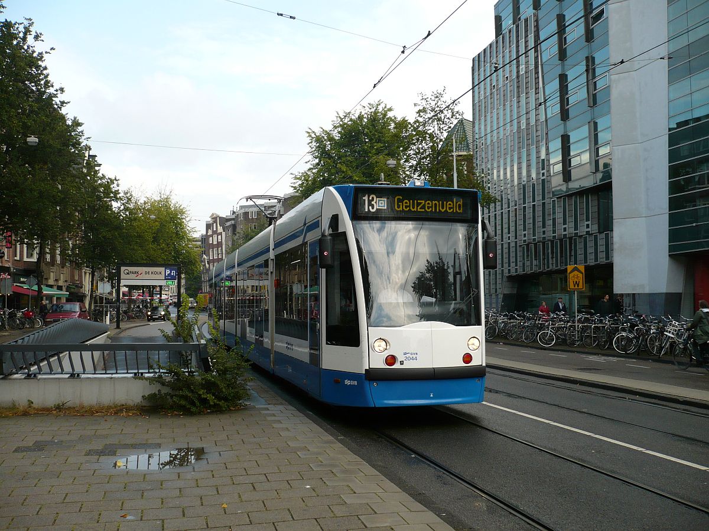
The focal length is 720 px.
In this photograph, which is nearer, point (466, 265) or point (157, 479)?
point (157, 479)

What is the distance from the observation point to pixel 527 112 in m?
51.0

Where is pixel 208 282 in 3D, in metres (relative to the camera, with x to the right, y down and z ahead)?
(-5.31, 0.61, 26.11)

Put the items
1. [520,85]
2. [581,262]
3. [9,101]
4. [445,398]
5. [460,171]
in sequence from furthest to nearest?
1. [520,85]
2. [581,262]
3. [460,171]
4. [9,101]
5. [445,398]

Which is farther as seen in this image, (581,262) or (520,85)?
(520,85)

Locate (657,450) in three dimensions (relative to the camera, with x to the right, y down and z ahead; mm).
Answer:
(3215, 1963, 7625)

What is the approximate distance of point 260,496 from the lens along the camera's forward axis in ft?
17.6

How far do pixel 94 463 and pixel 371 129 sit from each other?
39.6m

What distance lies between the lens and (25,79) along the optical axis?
3550cm

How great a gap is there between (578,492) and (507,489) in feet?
1.88

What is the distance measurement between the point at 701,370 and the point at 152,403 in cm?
1380

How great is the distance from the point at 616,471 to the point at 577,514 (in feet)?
5.09

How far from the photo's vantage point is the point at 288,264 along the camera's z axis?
1173 cm

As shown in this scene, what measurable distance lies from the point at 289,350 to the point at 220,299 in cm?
1055

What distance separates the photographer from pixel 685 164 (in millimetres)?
29594

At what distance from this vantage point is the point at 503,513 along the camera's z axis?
5.36 metres

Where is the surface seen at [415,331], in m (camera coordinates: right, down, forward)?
(0.72, 0.79, 8.54)

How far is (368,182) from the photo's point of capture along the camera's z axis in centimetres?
4238

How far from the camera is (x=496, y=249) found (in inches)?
344

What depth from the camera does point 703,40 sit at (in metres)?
28.1

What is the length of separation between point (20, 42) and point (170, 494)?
35222mm

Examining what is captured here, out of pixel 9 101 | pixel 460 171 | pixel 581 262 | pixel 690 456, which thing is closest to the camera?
pixel 690 456

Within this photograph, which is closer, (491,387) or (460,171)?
(491,387)
